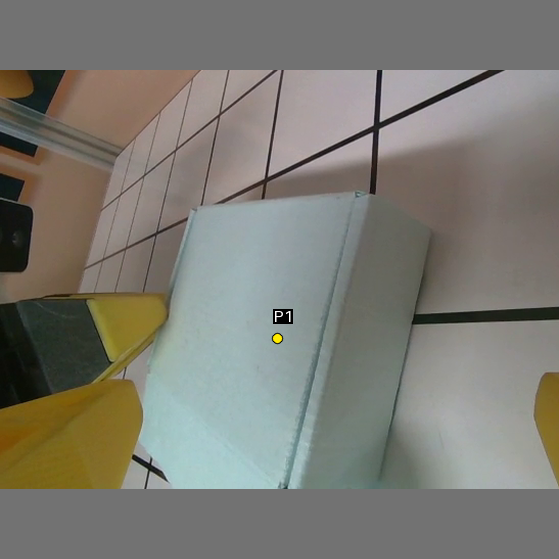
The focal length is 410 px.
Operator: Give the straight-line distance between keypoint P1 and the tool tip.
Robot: 0.064 m
